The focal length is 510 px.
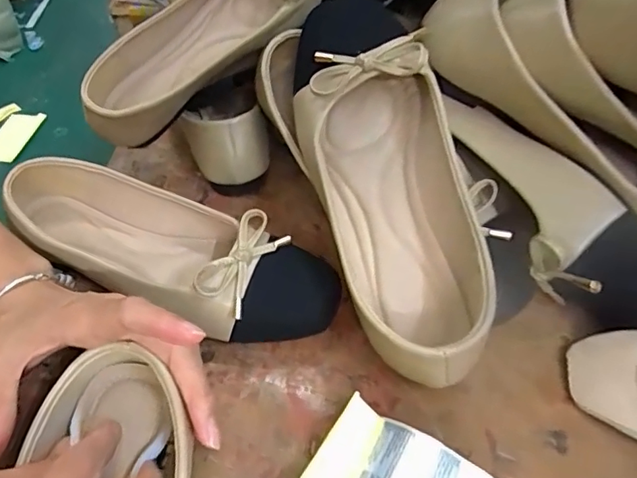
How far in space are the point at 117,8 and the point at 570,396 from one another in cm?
113.8

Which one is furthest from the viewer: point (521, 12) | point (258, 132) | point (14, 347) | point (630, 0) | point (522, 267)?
point (258, 132)

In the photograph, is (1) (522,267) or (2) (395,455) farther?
(1) (522,267)

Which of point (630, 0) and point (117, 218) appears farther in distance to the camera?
point (117, 218)

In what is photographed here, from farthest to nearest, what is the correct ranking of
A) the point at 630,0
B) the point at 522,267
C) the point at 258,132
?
the point at 258,132 → the point at 522,267 → the point at 630,0

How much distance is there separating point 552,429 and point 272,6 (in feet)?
1.08

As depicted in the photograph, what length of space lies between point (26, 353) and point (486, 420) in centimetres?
25.2

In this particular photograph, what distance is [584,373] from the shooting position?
0.34m

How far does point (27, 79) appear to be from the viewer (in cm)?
183.1

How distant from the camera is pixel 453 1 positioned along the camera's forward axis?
33.8 cm

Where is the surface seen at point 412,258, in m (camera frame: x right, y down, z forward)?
(0.052, 0.010, 0.332)

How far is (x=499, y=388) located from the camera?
0.34m

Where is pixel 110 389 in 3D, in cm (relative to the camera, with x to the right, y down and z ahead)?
(-11.3, 8.1, 26.6)

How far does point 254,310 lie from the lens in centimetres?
31.7

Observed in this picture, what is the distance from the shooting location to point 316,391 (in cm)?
31.9

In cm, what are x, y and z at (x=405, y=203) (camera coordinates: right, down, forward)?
(5.0, -2.4, 34.1)

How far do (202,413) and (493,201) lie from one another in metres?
0.22

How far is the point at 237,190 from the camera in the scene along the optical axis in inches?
16.67

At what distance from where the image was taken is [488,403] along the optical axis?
327mm

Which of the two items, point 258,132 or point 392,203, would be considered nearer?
point 392,203

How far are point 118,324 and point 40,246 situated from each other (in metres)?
0.14

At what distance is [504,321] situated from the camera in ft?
1.19
